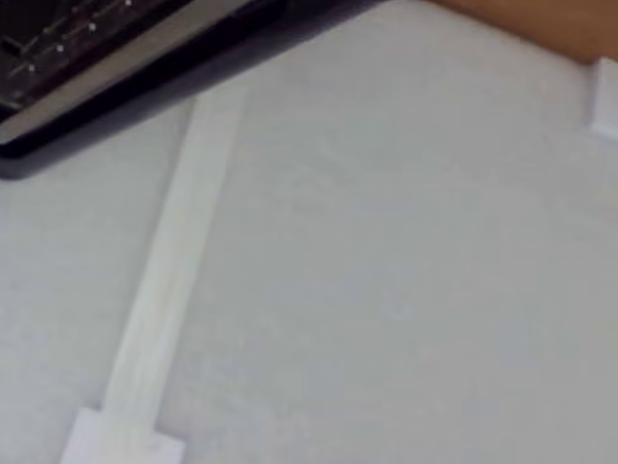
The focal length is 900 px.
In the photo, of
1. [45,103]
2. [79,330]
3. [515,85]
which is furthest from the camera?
[515,85]

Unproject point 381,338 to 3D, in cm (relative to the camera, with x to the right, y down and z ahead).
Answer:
(5.3, 7.7, 68.5)

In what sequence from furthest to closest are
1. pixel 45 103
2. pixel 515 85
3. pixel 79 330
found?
pixel 515 85 → pixel 79 330 → pixel 45 103

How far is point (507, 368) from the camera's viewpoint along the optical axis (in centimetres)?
71.3

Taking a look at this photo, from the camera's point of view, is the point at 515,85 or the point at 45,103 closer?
the point at 45,103

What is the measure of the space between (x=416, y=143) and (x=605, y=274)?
17.9cm

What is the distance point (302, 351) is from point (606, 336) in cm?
24.7

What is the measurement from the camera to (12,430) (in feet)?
1.87

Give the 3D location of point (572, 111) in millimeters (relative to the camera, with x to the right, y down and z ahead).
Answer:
(217, -102, 806)

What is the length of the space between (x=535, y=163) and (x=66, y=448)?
0.44 meters

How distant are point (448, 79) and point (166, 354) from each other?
1.092ft

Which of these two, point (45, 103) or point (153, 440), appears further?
point (153, 440)

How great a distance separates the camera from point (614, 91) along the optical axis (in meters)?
0.79

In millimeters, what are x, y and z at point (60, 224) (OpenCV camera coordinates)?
(-171, -5, 614)

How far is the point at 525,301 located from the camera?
0.74m

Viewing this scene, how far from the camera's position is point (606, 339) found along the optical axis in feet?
2.47

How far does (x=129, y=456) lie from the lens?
593mm

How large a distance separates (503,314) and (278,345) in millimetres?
182

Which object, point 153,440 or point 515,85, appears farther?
point 515,85

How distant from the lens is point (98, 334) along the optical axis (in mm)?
606

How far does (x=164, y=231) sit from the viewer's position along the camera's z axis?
25.32 inches

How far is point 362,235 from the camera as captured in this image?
70.6 centimetres

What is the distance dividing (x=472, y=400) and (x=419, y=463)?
0.06 meters
